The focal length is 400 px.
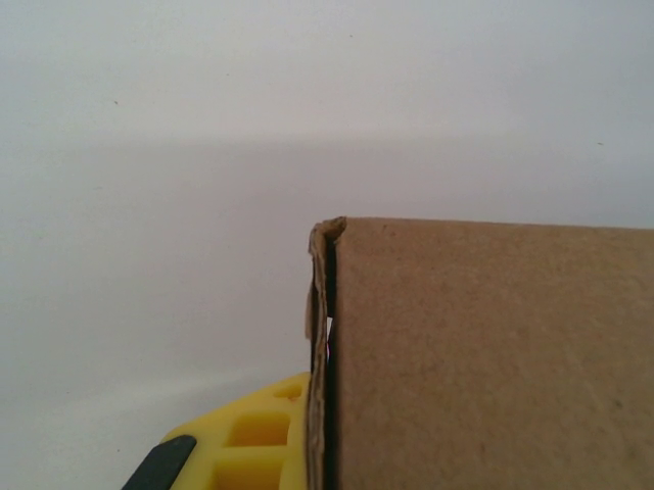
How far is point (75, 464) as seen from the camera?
17.8cm

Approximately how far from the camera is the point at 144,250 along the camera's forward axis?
0.741 ft

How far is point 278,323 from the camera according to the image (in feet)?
0.740

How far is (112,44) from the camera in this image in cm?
28.3

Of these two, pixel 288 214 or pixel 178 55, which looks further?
pixel 178 55

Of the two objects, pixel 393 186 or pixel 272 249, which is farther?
pixel 393 186

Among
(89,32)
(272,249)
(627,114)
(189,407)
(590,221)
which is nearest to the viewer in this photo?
(189,407)

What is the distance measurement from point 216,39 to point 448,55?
0.205 metres

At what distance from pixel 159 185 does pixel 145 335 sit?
0.092 meters

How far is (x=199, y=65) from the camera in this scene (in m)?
0.292

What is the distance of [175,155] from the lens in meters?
0.256

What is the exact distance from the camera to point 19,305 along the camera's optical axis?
0.656 feet

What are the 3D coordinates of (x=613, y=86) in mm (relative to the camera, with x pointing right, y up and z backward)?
(295, 161, -402)

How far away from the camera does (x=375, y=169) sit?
28.8 cm

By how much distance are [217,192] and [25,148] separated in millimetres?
114

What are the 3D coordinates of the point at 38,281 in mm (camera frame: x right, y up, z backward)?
(-149, -19, -207)

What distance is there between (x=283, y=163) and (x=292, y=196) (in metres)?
0.026

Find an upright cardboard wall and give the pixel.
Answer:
[491,357]
